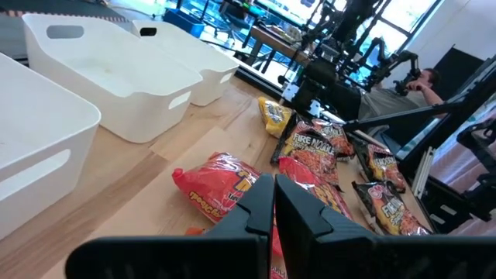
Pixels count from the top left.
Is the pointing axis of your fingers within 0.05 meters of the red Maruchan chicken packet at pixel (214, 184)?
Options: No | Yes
No
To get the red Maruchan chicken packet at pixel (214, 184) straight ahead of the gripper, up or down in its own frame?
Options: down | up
down
